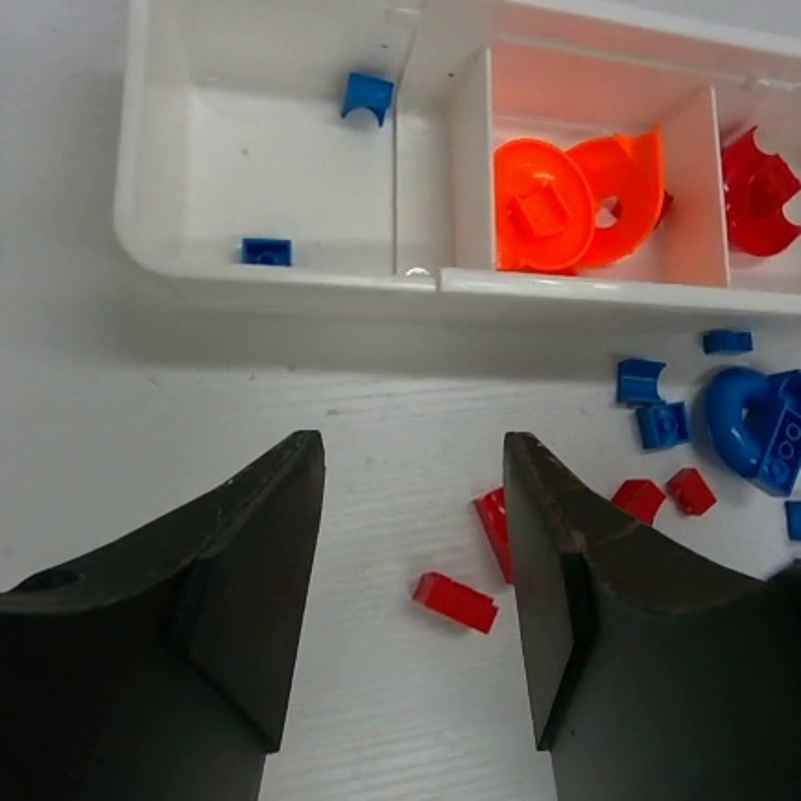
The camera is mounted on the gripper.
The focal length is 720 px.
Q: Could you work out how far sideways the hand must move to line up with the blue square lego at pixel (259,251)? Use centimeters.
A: Close to 6 centimeters to the left.
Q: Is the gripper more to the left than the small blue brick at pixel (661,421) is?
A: yes
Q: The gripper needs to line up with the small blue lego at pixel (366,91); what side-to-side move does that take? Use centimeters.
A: Estimate: 2 centimeters to the left.
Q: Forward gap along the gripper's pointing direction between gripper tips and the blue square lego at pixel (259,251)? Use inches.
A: That'd be 4 inches.
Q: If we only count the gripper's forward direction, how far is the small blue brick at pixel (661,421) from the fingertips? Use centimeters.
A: I'd say 7 centimeters.
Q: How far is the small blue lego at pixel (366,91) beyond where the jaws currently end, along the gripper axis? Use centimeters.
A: The small blue lego at pixel (366,91) is 15 centimeters ahead.
